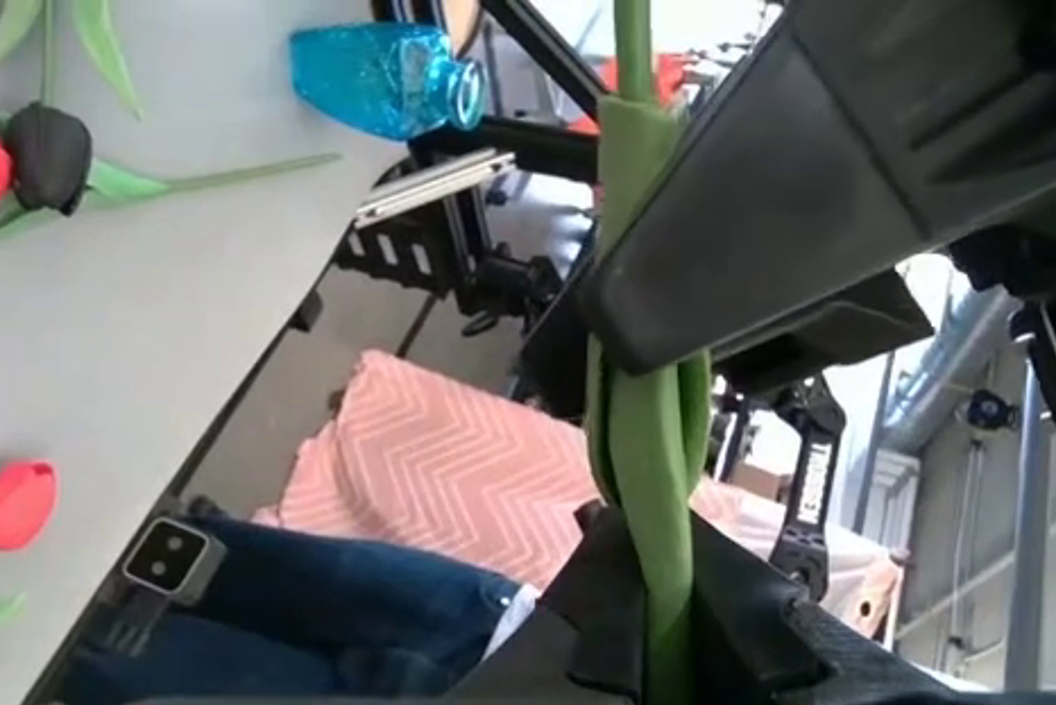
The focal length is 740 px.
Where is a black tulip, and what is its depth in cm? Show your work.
Position in the image: (48, 137)
Endpoints: (40, 206), (52, 109)
Span in pixels = √((52 - 40)² + (206 - 109)²) = 98 px
Physical span ≈ 4.3 cm
Depth = focal length · physical span / span in pixels = 740 · 4.3 / 98 = 32.5 cm
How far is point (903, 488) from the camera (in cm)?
522.2
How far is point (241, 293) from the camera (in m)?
0.507
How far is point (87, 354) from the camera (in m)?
0.403
